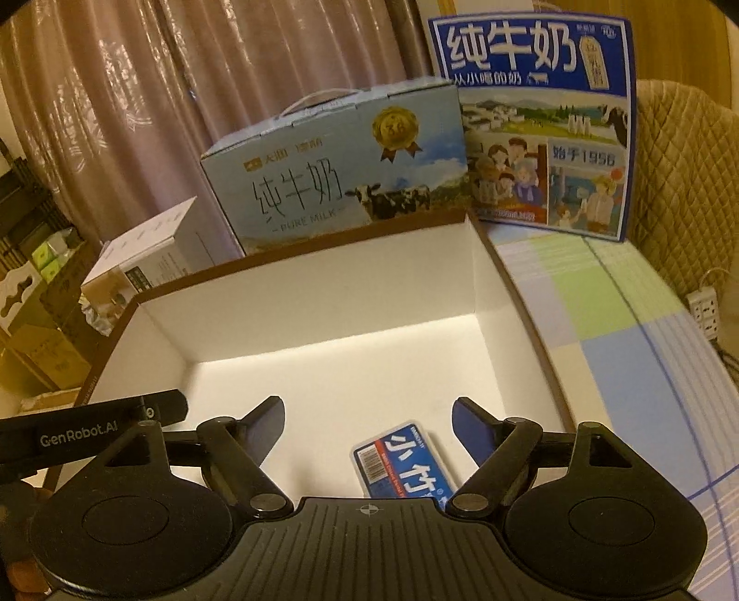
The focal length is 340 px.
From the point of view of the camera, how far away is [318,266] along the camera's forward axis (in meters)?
0.290

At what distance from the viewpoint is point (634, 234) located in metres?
0.425

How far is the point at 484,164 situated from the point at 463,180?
0.061 m

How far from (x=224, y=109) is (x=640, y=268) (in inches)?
52.62

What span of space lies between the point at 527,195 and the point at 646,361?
248 millimetres

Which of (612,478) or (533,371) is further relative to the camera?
(533,371)

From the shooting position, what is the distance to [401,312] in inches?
12.93

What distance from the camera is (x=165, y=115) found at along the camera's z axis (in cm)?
100.1

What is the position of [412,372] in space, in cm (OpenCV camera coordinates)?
(3.8, 4.7, 30.4)

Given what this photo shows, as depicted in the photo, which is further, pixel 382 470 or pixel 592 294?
pixel 592 294

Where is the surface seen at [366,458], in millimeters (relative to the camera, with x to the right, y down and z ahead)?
(-3, 95, 223)

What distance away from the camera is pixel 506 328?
215 millimetres

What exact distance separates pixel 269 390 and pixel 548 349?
270 millimetres

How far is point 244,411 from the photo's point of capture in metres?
0.316

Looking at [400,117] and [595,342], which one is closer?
[595,342]

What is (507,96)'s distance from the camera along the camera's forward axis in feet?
1.001

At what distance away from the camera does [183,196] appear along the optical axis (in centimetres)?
124.3

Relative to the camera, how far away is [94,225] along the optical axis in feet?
4.051

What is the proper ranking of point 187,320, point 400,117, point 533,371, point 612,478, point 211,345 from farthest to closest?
1. point 211,345
2. point 187,320
3. point 400,117
4. point 533,371
5. point 612,478

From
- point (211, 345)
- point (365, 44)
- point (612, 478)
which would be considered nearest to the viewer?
point (612, 478)

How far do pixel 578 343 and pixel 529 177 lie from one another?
0.705 feet

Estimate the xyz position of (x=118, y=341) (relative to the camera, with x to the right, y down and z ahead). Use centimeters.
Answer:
(-24.7, 2.2, 27.4)

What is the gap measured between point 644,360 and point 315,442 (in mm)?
306
